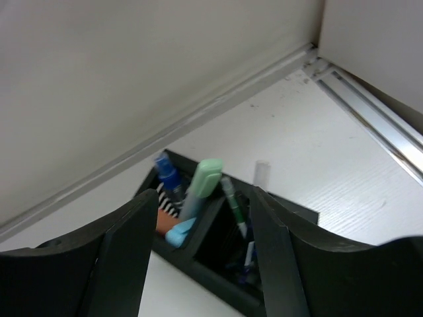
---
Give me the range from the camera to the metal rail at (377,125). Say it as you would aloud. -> thirty-nine centimetres
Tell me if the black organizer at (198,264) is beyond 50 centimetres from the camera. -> nope
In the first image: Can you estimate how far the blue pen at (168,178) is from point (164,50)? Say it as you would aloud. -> twenty-one centimetres
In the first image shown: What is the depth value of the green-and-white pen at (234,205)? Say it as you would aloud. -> twenty-six centimetres
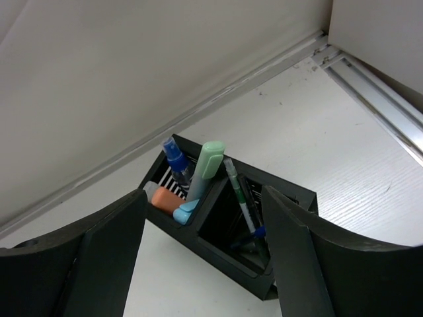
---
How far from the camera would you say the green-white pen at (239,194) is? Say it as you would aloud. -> twenty-eight centimetres
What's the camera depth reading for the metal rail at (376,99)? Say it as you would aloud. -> forty-one centimetres
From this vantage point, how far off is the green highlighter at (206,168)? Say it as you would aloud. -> twenty-six centimetres
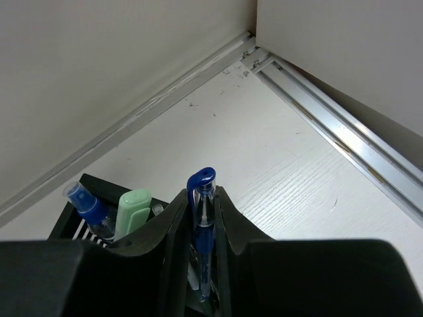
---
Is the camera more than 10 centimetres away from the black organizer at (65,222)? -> yep
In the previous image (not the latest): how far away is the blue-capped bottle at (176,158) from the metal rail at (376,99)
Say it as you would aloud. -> thirty-three centimetres
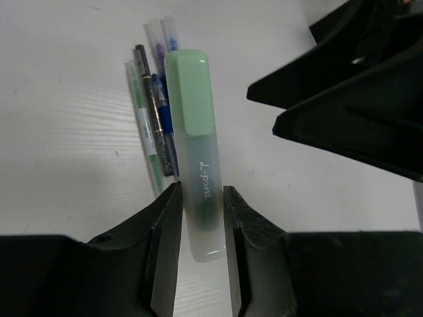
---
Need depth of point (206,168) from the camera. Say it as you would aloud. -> fourteen centimetres
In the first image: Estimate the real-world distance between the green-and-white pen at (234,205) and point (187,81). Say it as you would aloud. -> twenty-eight centimetres
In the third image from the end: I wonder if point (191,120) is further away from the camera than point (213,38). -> yep
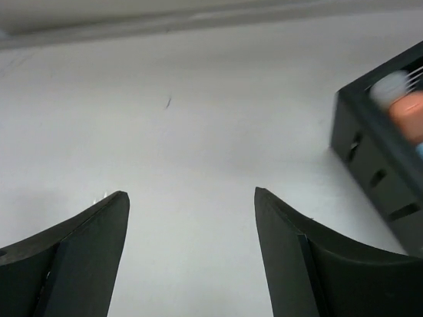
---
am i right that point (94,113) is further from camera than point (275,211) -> yep
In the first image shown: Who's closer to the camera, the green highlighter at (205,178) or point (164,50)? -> the green highlighter at (205,178)
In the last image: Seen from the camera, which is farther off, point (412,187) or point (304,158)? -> point (304,158)
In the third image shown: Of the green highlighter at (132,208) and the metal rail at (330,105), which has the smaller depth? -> the green highlighter
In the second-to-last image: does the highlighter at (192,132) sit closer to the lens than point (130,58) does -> yep
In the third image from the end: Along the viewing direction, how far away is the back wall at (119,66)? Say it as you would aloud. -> thirty-eight centimetres
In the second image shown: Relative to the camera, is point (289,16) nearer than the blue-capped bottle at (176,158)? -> nope
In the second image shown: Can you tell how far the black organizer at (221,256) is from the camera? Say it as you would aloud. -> twenty-five centimetres
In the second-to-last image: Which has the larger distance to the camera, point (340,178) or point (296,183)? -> point (340,178)
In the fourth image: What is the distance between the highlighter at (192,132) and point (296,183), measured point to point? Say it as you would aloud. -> twenty-eight centimetres
